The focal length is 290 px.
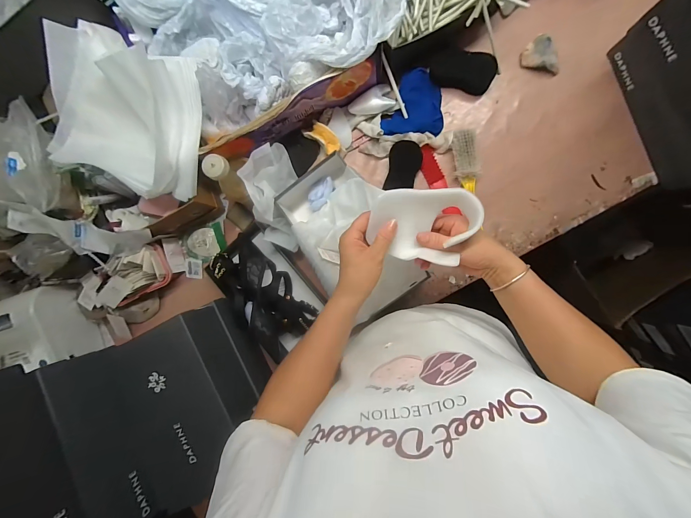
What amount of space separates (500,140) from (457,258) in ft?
1.197

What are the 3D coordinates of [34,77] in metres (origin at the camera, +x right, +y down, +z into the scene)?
(-0.595, -0.348, 0.558)

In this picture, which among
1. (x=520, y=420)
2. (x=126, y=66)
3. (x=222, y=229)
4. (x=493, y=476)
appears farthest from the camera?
(x=222, y=229)

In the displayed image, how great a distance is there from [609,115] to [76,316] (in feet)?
3.914

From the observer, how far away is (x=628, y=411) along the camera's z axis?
23.7 cm

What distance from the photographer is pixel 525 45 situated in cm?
58.1

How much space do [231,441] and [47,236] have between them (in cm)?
58.9

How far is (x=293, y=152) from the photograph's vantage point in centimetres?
60.5

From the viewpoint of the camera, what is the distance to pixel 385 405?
0.263m

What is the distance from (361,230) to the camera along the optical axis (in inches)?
15.43

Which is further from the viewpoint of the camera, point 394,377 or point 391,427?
point 394,377

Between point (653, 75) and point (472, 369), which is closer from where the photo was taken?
point (472, 369)

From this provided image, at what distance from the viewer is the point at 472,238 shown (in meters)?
0.380

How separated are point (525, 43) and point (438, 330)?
60.9 centimetres

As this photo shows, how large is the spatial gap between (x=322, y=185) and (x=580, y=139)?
1.690 ft

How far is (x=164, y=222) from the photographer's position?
603 millimetres

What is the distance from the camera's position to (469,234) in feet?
1.189

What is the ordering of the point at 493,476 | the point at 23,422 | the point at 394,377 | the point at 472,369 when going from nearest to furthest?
the point at 493,476 < the point at 472,369 < the point at 394,377 < the point at 23,422

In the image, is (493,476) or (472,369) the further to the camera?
(472,369)

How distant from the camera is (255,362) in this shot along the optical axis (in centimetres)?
61.5

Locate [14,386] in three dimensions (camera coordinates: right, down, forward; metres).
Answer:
(-0.438, 0.168, 0.386)

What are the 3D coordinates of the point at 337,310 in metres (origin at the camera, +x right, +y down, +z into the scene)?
(-0.011, 0.066, 0.377)

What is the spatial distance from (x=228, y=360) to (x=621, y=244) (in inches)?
54.00
